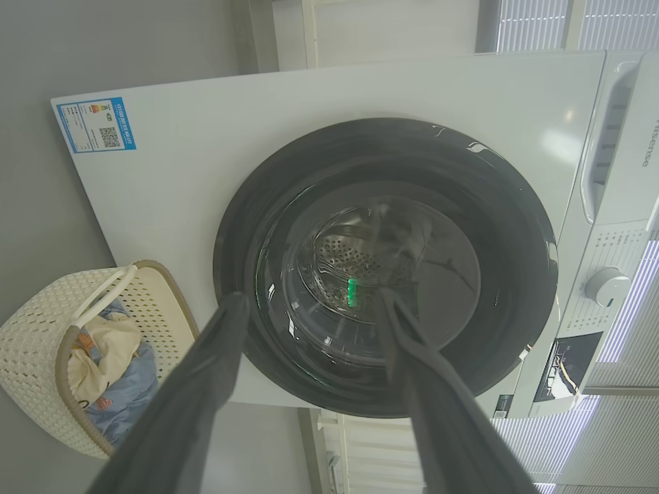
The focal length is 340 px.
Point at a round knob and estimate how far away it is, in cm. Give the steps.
Position in the image: (607, 287)
Opposite edges: (597, 303), (618, 269)
Size in pixels = √((618 − 597)² + (303 − 269)²) = 40 px
Physical size ≈ 5.5 cm
Depth = focal length × physical size ÷ size in pixels = 340 × 5.5 ÷ 40 = 46.8 cm
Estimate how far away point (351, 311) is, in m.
0.60
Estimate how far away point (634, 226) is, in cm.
43.9
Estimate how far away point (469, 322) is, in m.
0.51
